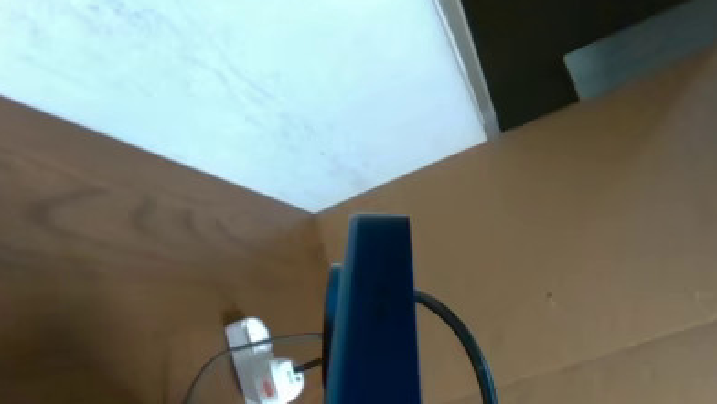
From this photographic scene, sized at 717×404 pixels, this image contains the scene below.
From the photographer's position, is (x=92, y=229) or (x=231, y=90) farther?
(x=231, y=90)

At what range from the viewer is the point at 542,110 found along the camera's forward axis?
1015 millimetres

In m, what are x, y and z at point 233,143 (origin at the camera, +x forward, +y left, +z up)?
(0.752, 0.156, 0.072)

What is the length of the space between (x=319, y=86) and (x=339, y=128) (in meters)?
0.134

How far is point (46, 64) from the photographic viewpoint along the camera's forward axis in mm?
496

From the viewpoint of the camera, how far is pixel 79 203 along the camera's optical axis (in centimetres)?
54.9

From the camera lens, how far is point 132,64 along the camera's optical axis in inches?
20.97

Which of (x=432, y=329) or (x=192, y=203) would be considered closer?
(x=192, y=203)

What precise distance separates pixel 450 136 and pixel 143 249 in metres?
0.548

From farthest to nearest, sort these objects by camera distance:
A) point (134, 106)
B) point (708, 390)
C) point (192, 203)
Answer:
point (708, 390) → point (192, 203) → point (134, 106)

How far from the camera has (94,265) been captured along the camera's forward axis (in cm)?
53.3

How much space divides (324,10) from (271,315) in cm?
44.4

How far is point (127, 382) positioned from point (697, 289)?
81.5 cm

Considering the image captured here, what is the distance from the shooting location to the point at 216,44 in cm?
54.7

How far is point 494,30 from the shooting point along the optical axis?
77.2 cm

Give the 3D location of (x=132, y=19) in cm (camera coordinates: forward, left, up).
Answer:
(47.8, 17.7, 14.2)

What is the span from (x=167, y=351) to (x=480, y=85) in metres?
0.559

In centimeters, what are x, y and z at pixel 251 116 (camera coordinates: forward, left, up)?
(69.9, 12.4, 9.8)

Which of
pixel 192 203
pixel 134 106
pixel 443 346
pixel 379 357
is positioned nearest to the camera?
pixel 379 357

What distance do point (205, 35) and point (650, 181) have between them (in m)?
0.734

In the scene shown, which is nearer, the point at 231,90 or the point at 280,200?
the point at 231,90

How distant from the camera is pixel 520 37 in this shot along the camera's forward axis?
2.672ft

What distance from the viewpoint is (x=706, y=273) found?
88.8 cm
